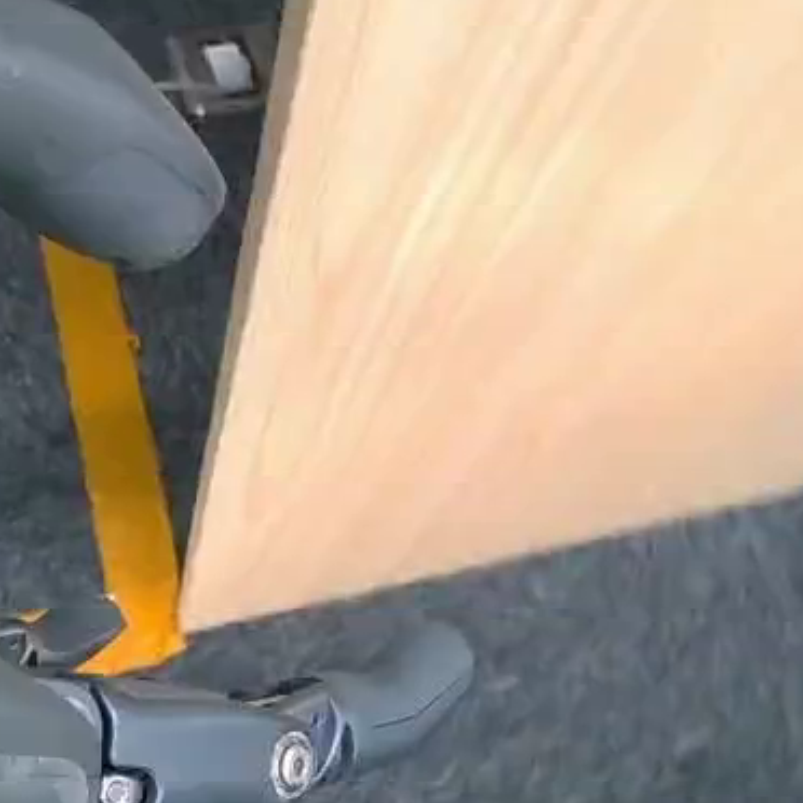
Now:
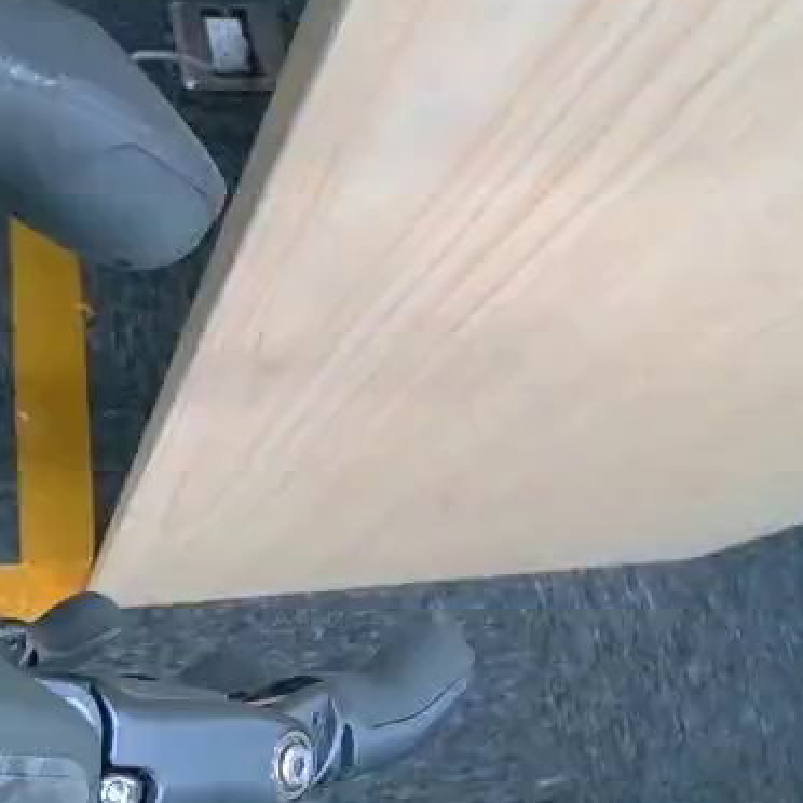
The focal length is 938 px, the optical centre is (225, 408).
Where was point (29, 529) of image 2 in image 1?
[110, 560]
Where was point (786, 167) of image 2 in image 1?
out of view
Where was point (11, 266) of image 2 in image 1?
[53, 310]
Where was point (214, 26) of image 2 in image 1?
[214, 54]
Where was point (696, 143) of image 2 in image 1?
out of view
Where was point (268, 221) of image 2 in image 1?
[309, 94]
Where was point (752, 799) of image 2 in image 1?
out of view
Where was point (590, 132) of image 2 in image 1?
out of view
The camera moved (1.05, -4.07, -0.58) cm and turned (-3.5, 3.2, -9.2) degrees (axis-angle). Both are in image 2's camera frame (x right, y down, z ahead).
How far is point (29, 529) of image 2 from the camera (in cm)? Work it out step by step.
Same point in image 1: (110, 560)
Lens distortion: small
With the camera's turn undone = (110, 560) rotated by (3.5, -3.2, 9.2) degrees = (39, 479)
Shift in y = 479 - 529 = -50 px
Pixels from centre = 479 - 408 = 71 px
Depth = (focal length × move down - pixels from centre × move ahead) / shift = (938 × (-4.07) - 71 × (-0.58)) / (-50) = (-3817.66 - (-41.18)) / (-50) = -3776.48 / (-50) = 75.5 cm
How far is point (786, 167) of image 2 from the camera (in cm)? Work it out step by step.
Same point in image 1: out of view, so can't triangulate
Estimated depth ≈ 23.3 cm
